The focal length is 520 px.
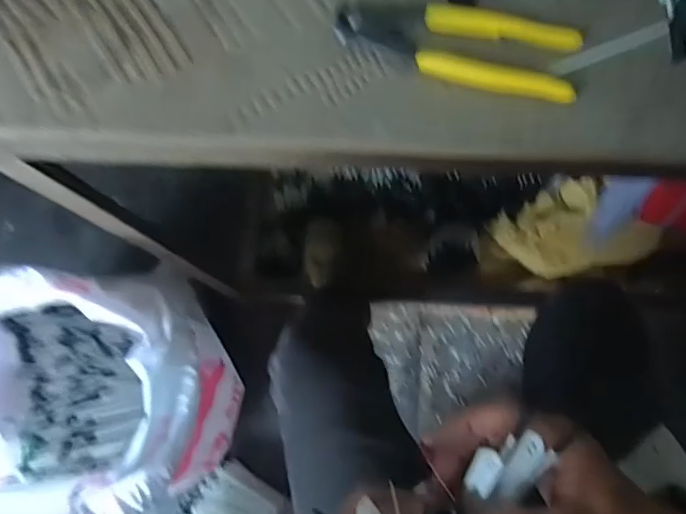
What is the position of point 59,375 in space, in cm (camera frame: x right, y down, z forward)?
(-49.8, 21.8, 103.3)

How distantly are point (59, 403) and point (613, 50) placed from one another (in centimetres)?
105.8

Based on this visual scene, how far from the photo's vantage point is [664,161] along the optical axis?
327 millimetres

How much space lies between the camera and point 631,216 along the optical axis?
0.777 meters

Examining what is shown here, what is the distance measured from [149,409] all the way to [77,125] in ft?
0.982

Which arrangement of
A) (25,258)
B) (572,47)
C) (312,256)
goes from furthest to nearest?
(25,258) > (312,256) > (572,47)

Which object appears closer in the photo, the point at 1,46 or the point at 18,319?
the point at 1,46

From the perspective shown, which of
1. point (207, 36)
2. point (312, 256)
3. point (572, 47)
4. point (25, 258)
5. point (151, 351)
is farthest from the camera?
point (25, 258)

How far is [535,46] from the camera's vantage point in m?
0.346

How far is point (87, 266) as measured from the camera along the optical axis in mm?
1267

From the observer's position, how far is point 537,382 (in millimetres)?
611

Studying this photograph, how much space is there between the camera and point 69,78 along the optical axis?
385 mm

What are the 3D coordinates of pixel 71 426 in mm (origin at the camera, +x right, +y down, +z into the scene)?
(-482, 312, 1035)

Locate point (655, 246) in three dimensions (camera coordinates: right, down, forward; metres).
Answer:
(0.665, -0.023, 1.012)

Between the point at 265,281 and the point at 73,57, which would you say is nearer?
the point at 73,57

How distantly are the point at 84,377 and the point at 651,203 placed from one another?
1023 mm

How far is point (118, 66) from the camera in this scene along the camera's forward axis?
1.258 feet

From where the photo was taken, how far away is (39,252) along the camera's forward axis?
1.305 metres

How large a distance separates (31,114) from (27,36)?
0.194 feet

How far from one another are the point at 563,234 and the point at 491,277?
0.680 ft

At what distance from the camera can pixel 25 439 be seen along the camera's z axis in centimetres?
107.9

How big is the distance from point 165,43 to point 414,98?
0.575 feet

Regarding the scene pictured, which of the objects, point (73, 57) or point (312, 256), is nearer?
point (73, 57)
